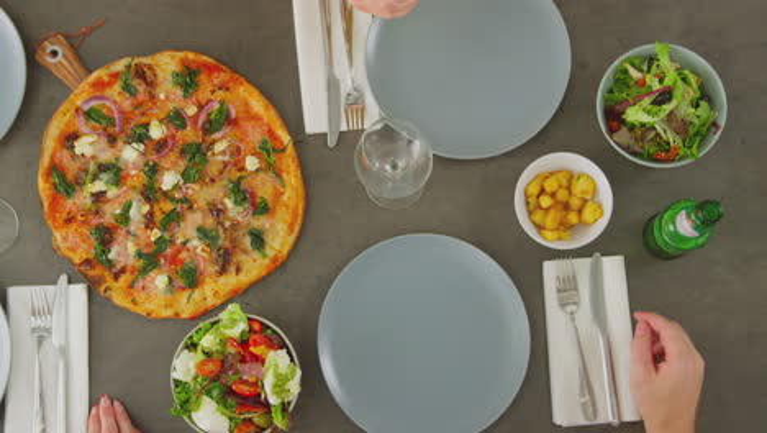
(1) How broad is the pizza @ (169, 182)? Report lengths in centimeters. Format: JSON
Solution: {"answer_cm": 33.2}
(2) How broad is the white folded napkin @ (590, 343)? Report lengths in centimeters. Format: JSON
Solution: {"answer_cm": 10.0}
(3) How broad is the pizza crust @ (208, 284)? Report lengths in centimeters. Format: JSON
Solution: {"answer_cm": 33.5}
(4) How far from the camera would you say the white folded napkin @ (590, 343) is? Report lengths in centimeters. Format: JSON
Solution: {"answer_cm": 105.6}
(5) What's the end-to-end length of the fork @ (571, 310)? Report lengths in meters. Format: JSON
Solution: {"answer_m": 0.204}
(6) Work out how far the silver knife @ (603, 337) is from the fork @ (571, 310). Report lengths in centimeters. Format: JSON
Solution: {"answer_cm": 5.0}
